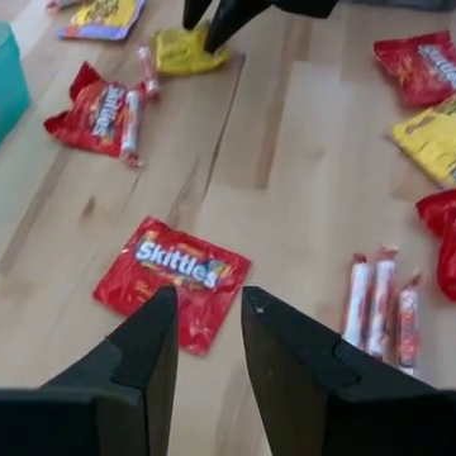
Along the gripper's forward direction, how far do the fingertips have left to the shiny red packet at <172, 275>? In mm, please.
150 millimetres
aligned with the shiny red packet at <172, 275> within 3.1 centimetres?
Nope
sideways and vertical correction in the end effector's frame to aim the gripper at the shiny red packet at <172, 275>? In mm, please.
Left by 11 millimetres, down by 65 millimetres
